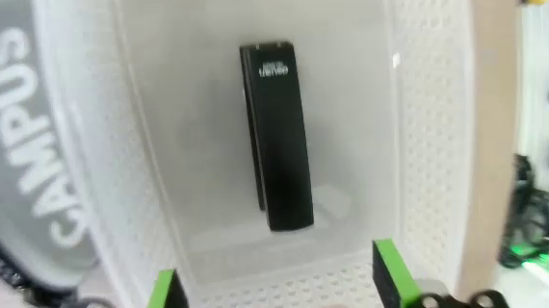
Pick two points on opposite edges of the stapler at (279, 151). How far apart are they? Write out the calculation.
True span ≈ 11.1 cm
Endpoints: (266, 42), (290, 230)
Span in pixels = √((290 − 266)² + (230 − 42)²) = 190 px
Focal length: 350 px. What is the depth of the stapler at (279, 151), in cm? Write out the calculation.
Depth = focal length × true span / span in pixels = 350 × 11.1 / 190 = 20.4 cm
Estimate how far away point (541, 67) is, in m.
0.40
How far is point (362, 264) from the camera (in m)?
0.28
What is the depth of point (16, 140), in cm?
17.6
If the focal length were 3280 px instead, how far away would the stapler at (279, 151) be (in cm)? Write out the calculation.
Depth = focal length × true span / span in pixels = 3280 × 11.1 / 190 = 191.6 cm
